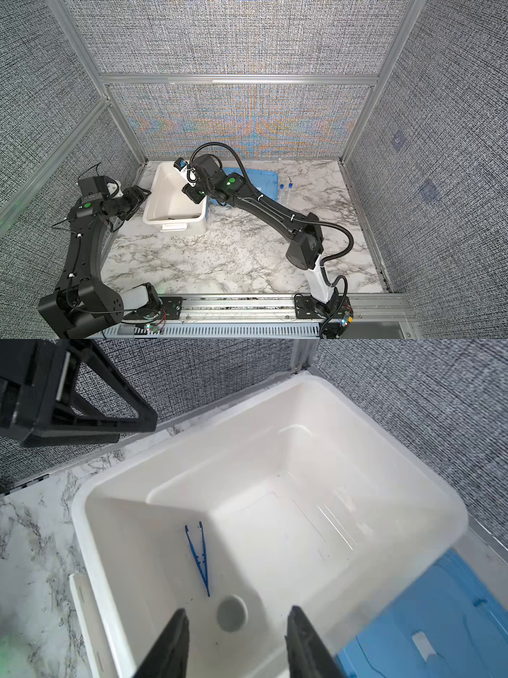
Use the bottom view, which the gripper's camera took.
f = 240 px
Ignore everything else; how wide is the small round whitish dish at (231, 613)? [mm] Return JSON.
=> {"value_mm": 45}
I'd like the distance from the camera to the white handle at (423, 646). [mm] Return JSON.
=> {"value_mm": 319}
